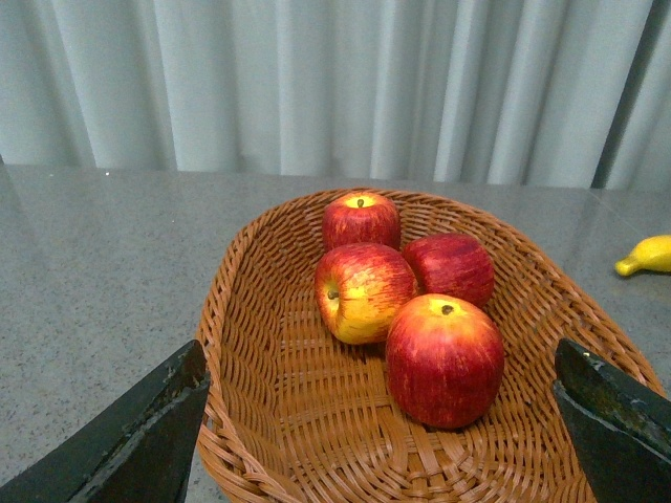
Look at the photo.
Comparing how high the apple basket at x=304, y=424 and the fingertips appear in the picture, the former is lower.
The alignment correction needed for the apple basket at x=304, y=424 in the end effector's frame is 2.7 cm to the left and 13.6 cm down.
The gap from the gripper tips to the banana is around 43.7 cm.
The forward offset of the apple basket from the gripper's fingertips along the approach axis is 8.4 cm.
